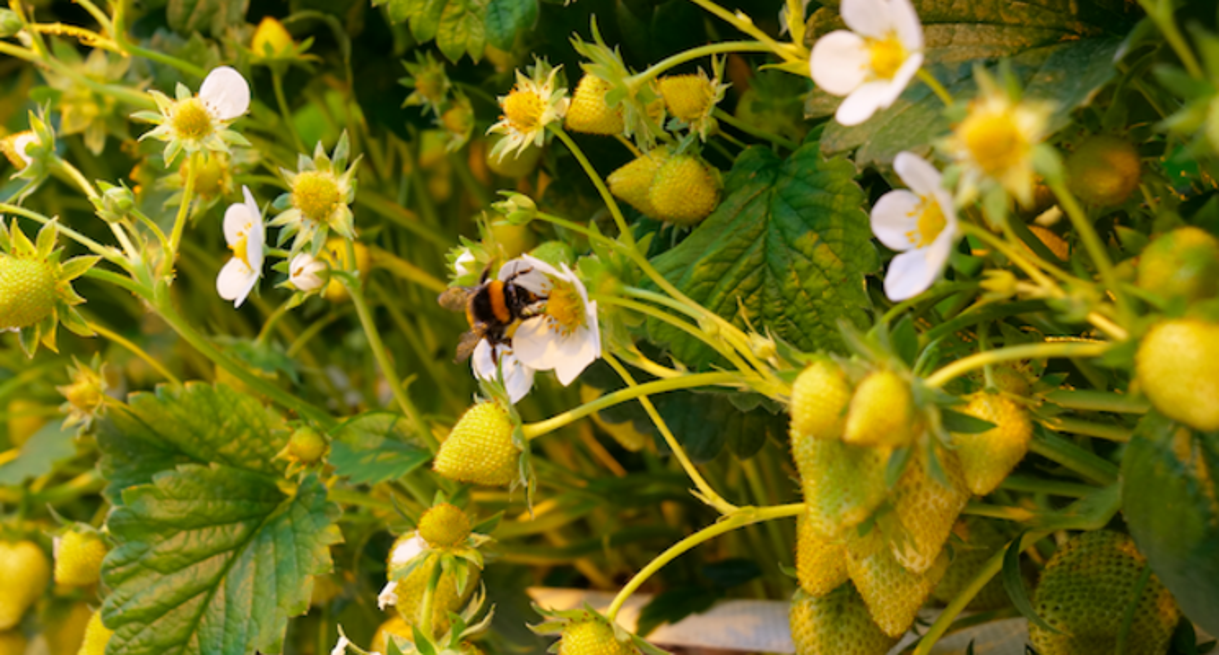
* **nearer the camera, the broad dark green leaf at (777,252) or the spot at (844,63):** the spot at (844,63)
* **the unripe strawberry at (926,510) camera range:** 9.7 inches
* **deeper object, the bumblebee at (490,310) vs the drooping flower at (915,228):** the bumblebee
